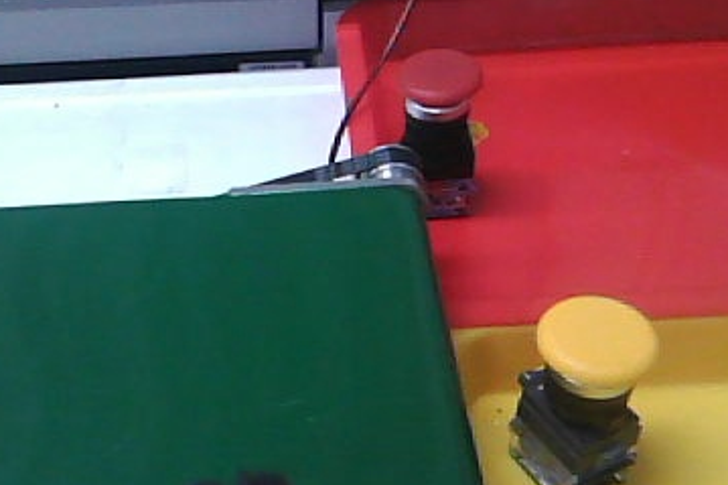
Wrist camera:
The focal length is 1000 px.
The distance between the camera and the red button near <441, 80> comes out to 438mm.
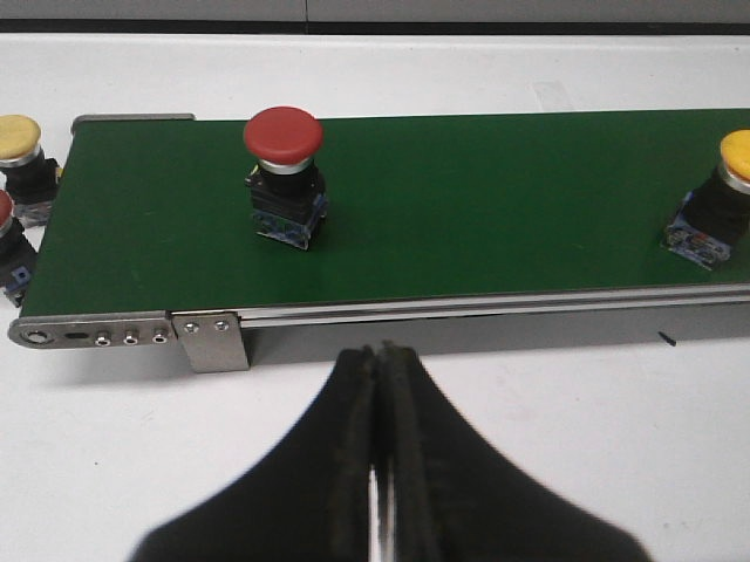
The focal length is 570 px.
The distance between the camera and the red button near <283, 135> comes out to 284mm.
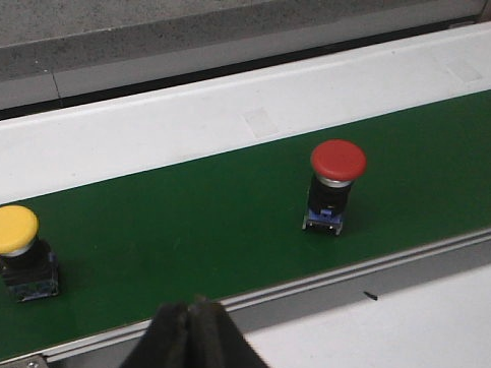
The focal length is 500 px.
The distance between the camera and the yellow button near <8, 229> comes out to 330mm.
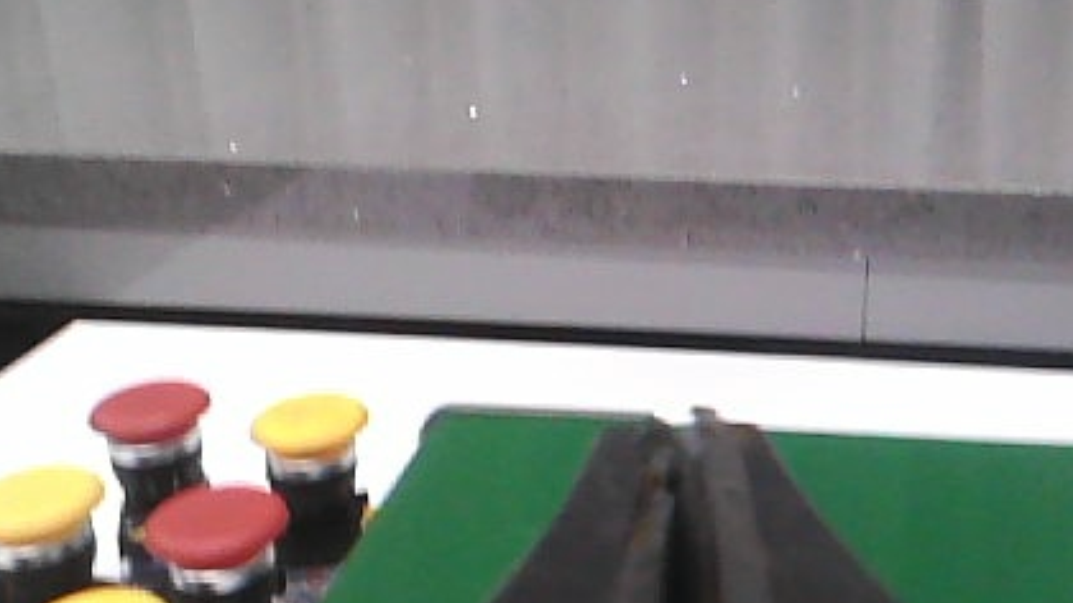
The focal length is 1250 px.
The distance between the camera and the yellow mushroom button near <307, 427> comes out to 412mm.
